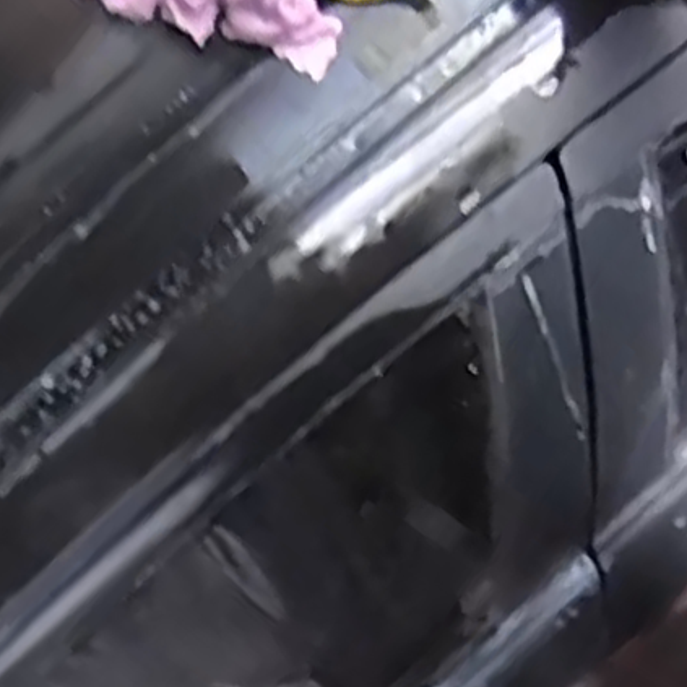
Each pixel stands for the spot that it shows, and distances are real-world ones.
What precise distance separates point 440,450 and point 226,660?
0.192 meters

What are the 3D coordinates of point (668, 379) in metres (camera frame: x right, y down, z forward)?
(0.240, 0.026, 0.828)

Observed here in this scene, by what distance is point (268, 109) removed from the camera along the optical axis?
2.032 feet

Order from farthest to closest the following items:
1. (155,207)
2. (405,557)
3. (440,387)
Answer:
(405,557) → (440,387) → (155,207)

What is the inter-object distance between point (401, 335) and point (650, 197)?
0.600 ft

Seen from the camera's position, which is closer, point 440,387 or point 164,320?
point 164,320

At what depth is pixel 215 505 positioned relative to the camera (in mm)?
642

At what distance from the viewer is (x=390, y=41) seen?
62.9cm

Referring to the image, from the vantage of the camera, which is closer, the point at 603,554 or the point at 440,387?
the point at 440,387

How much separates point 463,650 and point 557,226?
40.0 cm

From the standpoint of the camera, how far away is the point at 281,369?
0.632 meters

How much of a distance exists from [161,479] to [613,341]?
0.317 meters

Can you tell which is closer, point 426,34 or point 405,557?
point 426,34

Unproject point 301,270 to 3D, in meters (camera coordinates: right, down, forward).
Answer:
(-0.023, -0.041, 0.626)

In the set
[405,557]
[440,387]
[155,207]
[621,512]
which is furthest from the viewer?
[621,512]

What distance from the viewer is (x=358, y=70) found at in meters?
0.627

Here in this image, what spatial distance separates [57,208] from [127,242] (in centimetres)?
4.4

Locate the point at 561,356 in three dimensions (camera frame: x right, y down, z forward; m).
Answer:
(0.140, 0.008, 0.721)

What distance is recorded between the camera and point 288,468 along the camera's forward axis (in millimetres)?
657

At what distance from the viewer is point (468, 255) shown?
2.098 ft

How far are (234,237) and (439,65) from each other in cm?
15.3

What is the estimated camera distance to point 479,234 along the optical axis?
63.5 centimetres

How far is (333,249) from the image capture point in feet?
2.046
